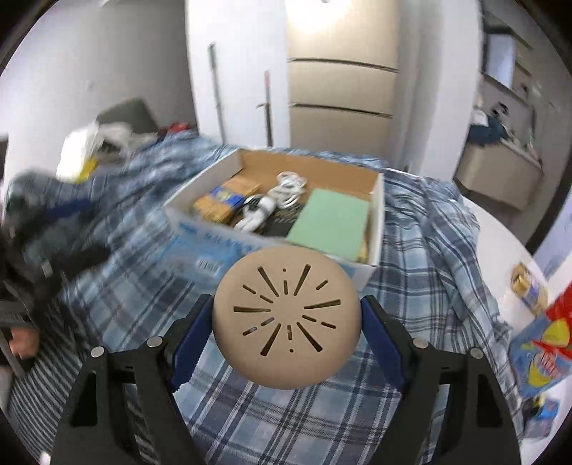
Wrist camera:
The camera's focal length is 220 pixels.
The photo places pixel (200, 375) at a depth of 14.2 centimeters.
The photo places the tan round disc near (286, 318) at a depth of 10.0 centimeters.
The photo places the blue plaid cloth near (429, 250) at a depth of 22.0 centimeters.
The photo places the box near (186, 222) at a depth of 22.5 centimeters.
The photo places pixel (226, 128) at a depth of 161.7 centimeters.
The photo places pixel (143, 240) at a depth of 25.1 centimeters.
